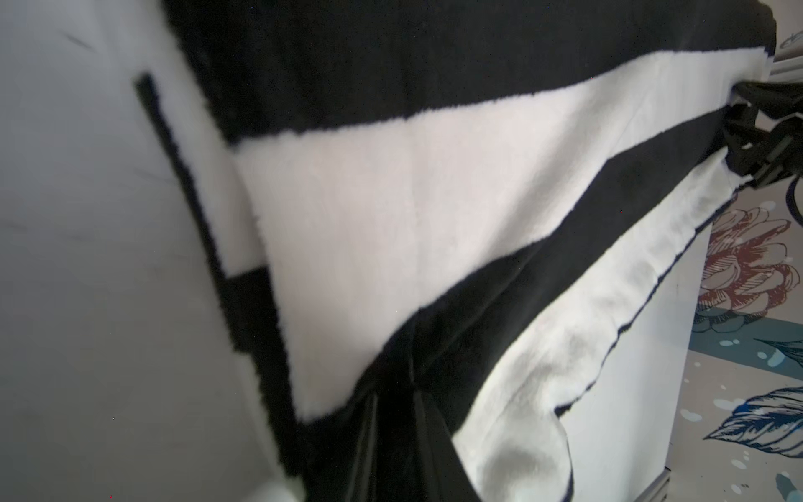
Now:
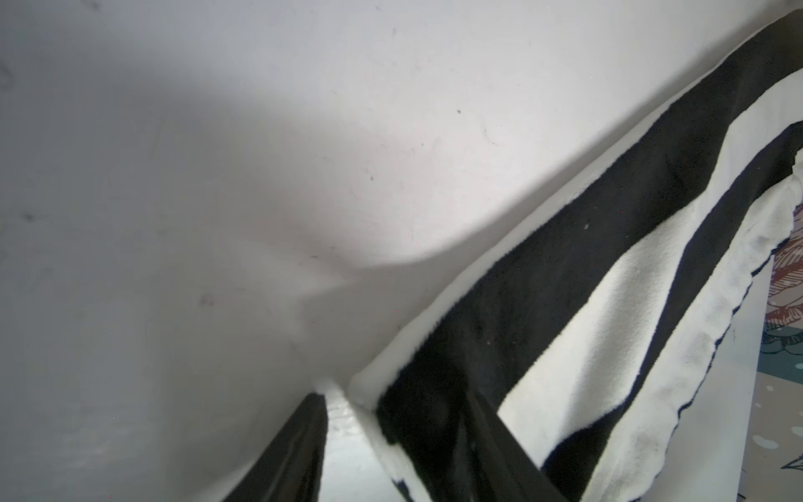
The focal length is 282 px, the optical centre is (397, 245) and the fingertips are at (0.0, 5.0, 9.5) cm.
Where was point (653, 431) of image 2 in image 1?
[590, 336]
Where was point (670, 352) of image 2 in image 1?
[613, 260]
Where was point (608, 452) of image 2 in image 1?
[536, 329]
